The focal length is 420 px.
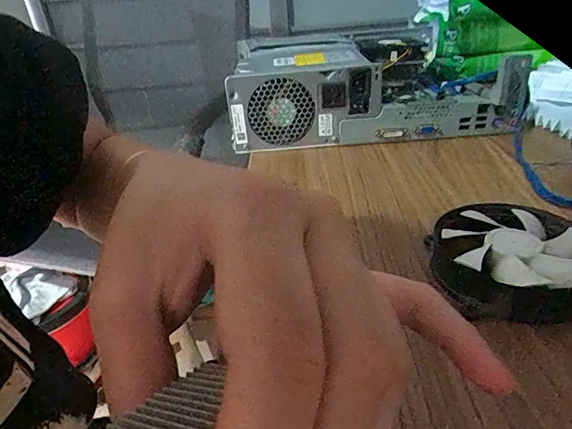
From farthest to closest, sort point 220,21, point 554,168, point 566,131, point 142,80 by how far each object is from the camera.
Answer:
point 142,80 → point 220,21 → point 566,131 → point 554,168

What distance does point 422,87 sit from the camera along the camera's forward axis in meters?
0.653

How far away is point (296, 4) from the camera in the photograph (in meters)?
1.305

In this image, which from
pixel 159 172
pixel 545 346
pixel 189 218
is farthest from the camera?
pixel 545 346

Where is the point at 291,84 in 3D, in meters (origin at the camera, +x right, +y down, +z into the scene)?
(0.006, -0.138, 0.448)

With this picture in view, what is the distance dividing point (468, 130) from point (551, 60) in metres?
0.290

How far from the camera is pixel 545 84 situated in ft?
1.789

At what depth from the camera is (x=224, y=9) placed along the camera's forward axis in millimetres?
989

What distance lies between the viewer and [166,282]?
11.0cm

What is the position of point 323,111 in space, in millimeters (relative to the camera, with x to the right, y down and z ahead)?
(42, -113, 466)

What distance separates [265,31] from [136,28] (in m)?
0.543

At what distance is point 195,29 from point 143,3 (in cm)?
15.2

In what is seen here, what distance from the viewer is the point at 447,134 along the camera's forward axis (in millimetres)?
485

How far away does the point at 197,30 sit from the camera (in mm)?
1059

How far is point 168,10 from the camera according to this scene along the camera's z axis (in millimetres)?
1061

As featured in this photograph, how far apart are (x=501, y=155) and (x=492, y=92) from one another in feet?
0.230

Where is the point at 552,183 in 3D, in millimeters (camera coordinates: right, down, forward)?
(254, -30, 402)

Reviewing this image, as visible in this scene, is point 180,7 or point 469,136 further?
point 180,7

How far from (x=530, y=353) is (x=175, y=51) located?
111.9 cm

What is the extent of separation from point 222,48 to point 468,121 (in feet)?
2.468

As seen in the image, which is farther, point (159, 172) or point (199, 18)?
point (199, 18)

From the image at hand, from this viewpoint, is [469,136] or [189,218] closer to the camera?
[189,218]

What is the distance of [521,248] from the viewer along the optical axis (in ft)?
0.838
